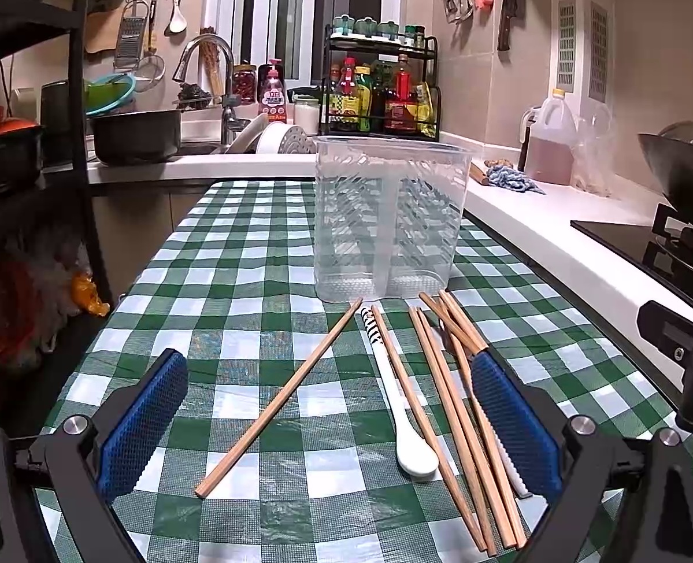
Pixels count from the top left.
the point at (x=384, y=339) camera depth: 29 centimeters
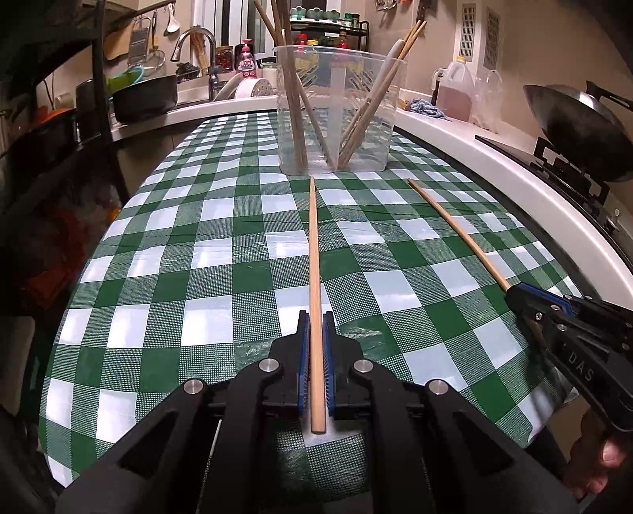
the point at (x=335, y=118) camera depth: 24 centimeters
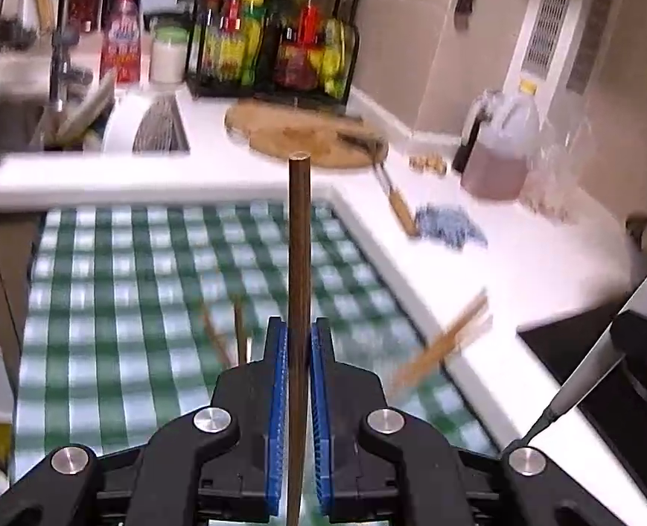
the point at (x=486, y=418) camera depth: 48 centimeters
